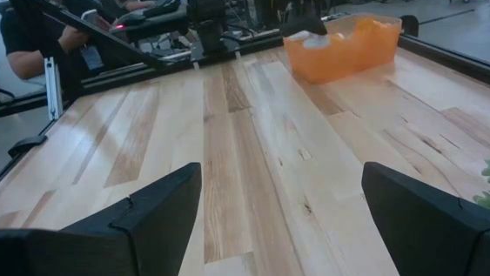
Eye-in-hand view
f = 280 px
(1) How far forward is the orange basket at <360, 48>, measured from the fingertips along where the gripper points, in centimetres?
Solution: 40.2
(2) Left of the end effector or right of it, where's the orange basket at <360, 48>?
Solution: right
